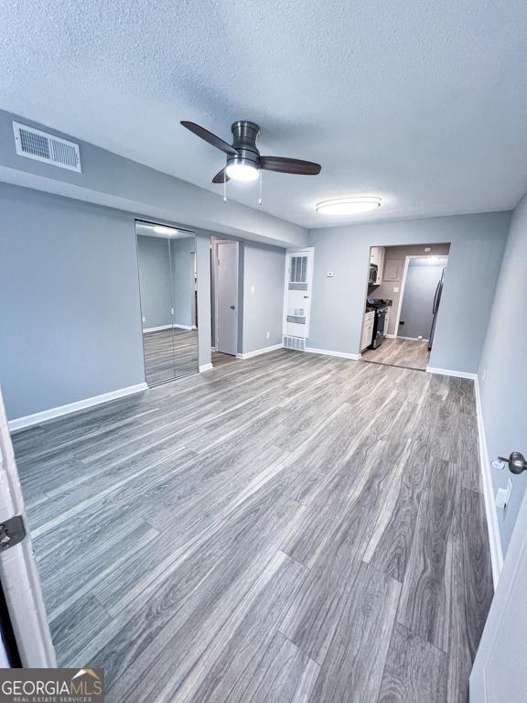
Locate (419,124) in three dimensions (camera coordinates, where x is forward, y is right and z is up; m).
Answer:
(1.94, 1.11, 1.60)

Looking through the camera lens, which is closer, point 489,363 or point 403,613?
point 403,613

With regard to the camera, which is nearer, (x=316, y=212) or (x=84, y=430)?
(x=84, y=430)

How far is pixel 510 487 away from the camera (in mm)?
1437

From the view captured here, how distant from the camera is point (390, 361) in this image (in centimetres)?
553

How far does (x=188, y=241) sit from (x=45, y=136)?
6.60 ft

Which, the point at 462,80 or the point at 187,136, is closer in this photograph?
the point at 462,80

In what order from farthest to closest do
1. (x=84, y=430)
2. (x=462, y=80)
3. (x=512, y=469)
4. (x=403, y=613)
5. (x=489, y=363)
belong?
1. (x=489, y=363)
2. (x=84, y=430)
3. (x=462, y=80)
4. (x=403, y=613)
5. (x=512, y=469)

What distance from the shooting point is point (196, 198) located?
10.9 feet

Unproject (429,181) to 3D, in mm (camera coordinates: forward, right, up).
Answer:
(2936, 1776, 1815)

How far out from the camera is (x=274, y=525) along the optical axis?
172cm

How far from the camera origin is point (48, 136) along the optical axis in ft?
6.97

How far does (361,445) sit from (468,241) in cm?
377

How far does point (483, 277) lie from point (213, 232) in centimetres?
422

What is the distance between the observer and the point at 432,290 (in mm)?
7074

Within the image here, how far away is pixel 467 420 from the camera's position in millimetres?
3131

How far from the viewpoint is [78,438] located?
8.43ft

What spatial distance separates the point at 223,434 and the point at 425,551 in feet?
5.85

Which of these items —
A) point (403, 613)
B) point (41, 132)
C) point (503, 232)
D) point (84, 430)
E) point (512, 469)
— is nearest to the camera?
point (512, 469)

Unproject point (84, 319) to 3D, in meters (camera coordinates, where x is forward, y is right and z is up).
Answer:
(3.03, -1.98, 0.36)

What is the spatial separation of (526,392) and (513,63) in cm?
169

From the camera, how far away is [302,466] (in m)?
2.29

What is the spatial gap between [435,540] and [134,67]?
323cm
